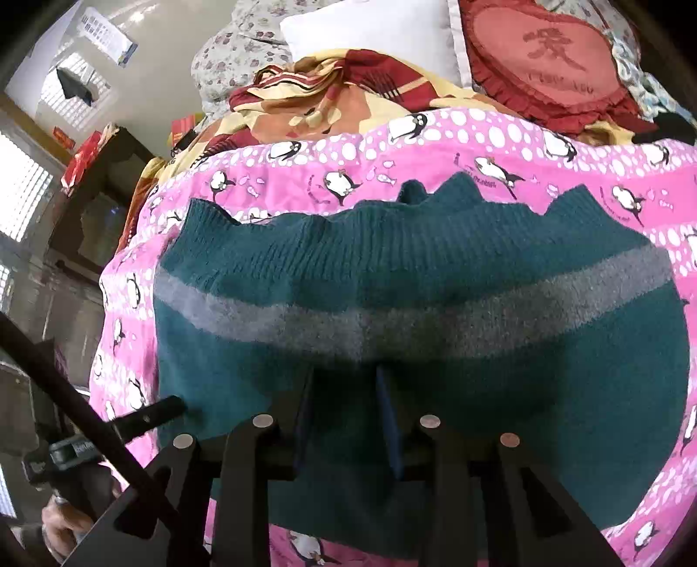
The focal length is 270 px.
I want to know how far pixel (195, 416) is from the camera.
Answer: 163 mm.
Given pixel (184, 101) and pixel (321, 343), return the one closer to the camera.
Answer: Pixel (321, 343).
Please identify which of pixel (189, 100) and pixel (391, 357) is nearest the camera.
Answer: Pixel (391, 357).
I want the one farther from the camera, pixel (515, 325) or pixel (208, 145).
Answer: Pixel (208, 145).
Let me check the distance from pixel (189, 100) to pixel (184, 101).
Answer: 35 mm.
